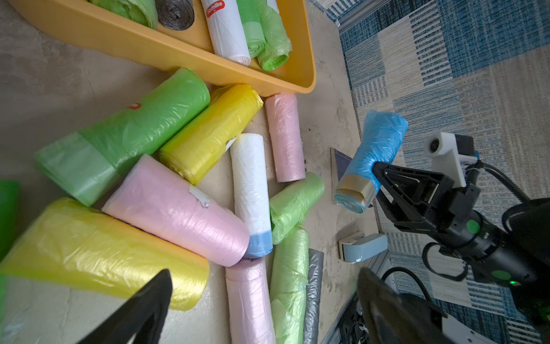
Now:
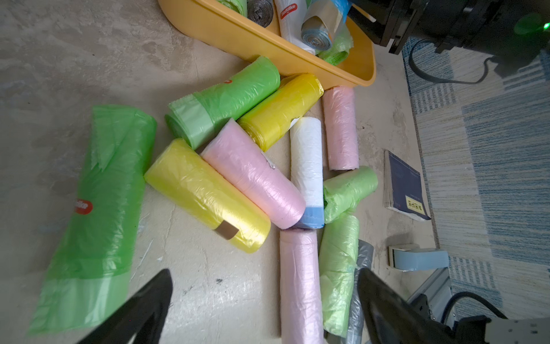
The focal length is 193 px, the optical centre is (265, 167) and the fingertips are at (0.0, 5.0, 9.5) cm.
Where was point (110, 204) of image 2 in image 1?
out of view
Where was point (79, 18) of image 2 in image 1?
out of view
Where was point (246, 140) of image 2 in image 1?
[167, 179]
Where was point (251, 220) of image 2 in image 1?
[184, 272]
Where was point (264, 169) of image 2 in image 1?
[195, 211]
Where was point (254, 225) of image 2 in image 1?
[189, 276]
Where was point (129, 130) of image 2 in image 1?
out of view
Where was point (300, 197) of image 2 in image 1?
[244, 228]
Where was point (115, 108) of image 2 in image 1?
out of view
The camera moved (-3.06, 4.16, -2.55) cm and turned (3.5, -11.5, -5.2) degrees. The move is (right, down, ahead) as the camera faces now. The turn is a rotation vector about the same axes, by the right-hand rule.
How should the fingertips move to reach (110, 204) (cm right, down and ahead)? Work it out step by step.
Match in image 1: out of view, so can't triangulate
Depth ≈ 13.5 cm
Right of the camera = (x - centre x) · depth / focal length = (110 - 265) · 13.5 / 193 = -10.8 cm
Down from the camera = (y - centre y) · depth / focal length = (204 - 167) · 13.5 / 193 = 2.6 cm
From the fingertips = (right, down, depth) - fingertips = (-10.8, 2.6, 13.5) - (0.0, 5.0, 9.5) = (-10.8, -2.4, 4.0) cm
Would closing now pinch that exact spot? no
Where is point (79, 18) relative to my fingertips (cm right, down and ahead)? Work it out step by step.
Match in image 1: out of view, so can't triangulate
Depth ≈ 16.9 cm
Right of the camera ≈ -16.4 cm
Down from the camera ≈ -12.3 cm
From the fingertips = (right, down, depth) - fingertips = (-16.4, -12.3, 16.9) - (0.0, 5.0, 9.5) = (-16.4, -17.3, 7.4) cm
Would closing now pinch that exact spot? no
